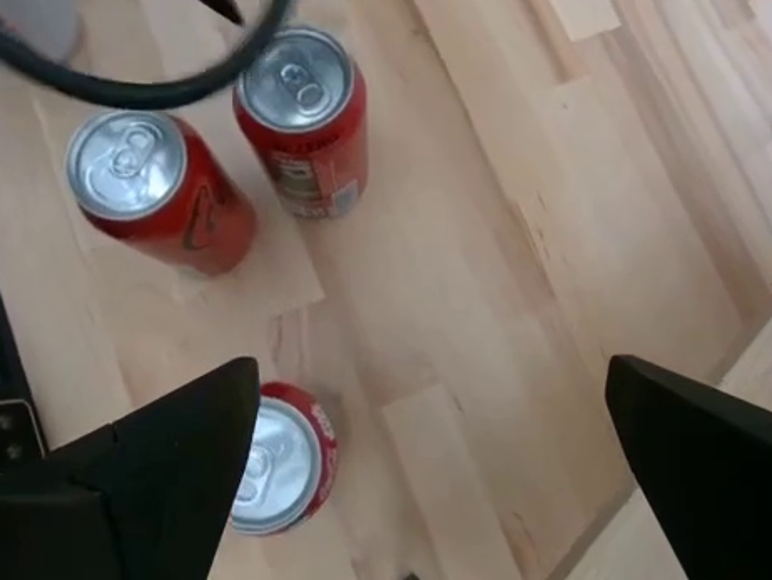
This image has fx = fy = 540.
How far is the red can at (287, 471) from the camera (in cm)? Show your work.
Physical span ≈ 5.7 cm
Endpoints: (273, 534), (307, 392)
Span in pixels = √((307 - 273)² + (534 - 392)²) = 146 px
Distance = focal length · physical span / span in pixels = 540 · 5.7 / 146 = 21.1 cm
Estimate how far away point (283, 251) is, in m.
0.359
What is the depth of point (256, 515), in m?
0.215
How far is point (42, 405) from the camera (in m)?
0.339
